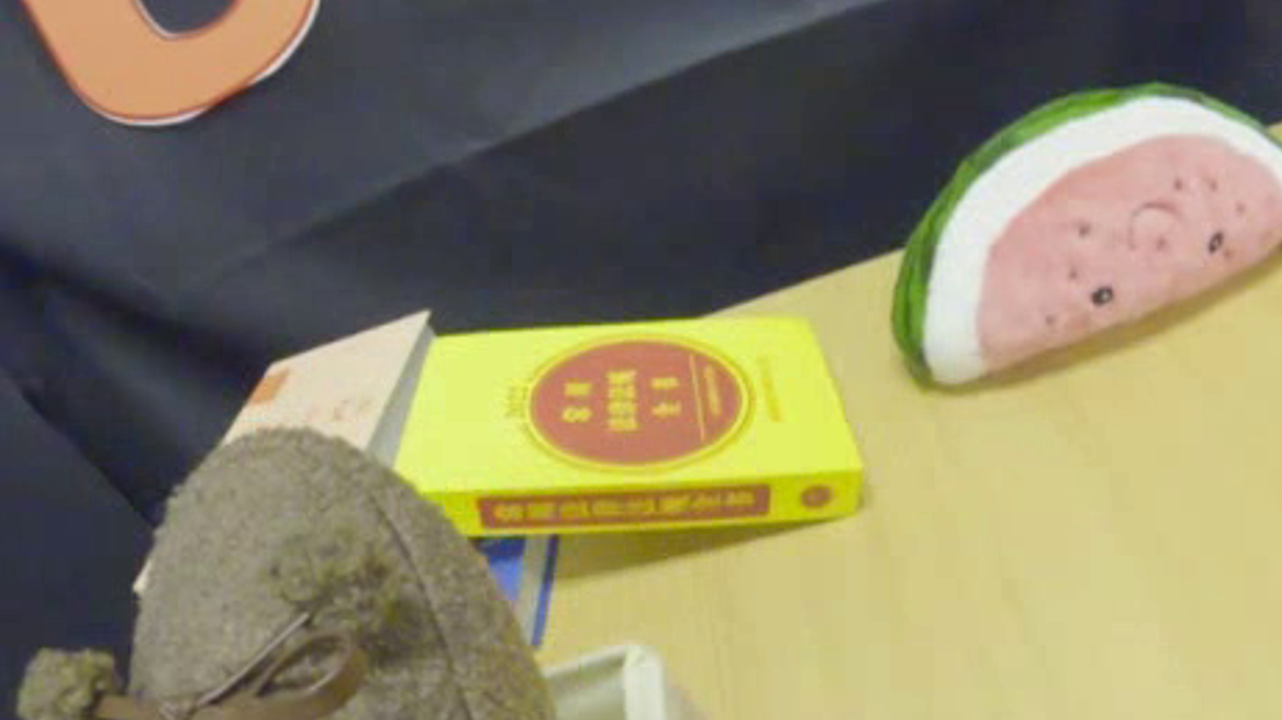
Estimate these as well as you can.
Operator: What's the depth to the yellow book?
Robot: 524 mm.
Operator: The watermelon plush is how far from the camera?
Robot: 451 mm.
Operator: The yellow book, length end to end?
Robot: 265 mm.
